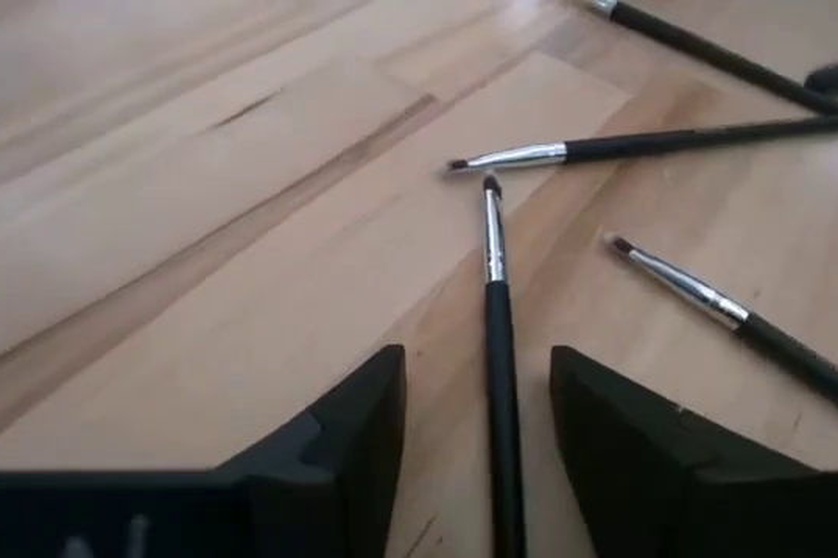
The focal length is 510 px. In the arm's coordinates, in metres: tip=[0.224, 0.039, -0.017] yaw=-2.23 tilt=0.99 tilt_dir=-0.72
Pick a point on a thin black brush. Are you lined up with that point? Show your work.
Thin black brush: at (500, 388)
Going straight down, the gripper lands at: (480, 373)
Gap right in the picture ≈ 0.004 m
Gap up in the picture ≈ -0.004 m
Picture right, in the arm's axes = (cos(yaw), sin(yaw)) = (cos(-2.23), sin(-2.23)) = (-0.612, -0.790)
Picture up, in the arm's axes = (-sin(yaw), cos(yaw)) = (0.790, -0.612)
Move = gap right × picture right + gap up × picture up = 0.004 × (-0.612, -0.790) + (-0.004) × (0.790, -0.612) = (-0.006, -0.001) m
Target = tip + move = (0.224, 0.039) + (-0.006, -0.001) = (0.218, 0.038) m
Distance to move = √((-0.006)² + (-0.001)²) = 0.006 m
Lined up (within 0.02 m)? 0.006 < 0.02, so yes
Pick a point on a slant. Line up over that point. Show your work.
Slant: at (756, 326)
Going straight down, the gripper lands at: (480, 373)
Gap right in the picture ≈ 0.066 m
Gap up in the picture ≈ 0.012 m
Picture right, in the arm's axes = (cos(yaw), sin(yaw)) = (cos(-2.23), sin(-2.23)) = (-0.612, -0.790)
Picture up, in the arm's axes = (-sin(yaw), cos(yaw)) = (0.790, -0.612)
Move = gap right × picture right + gap up × picture up = 0.066 × (-0.612, -0.790) + 0.012 × (0.790, -0.612) = (-0.031, -0.059) m
Target = tip + move = (0.224, 0.039) + (-0.031, -0.059) = (0.193, -0.020) m
Distance to move = √((-0.031)² + (-0.059)²) = 0.067 m
Lined up before the move (within 0.02 m)? 0.067 ≥ 0.02, so no
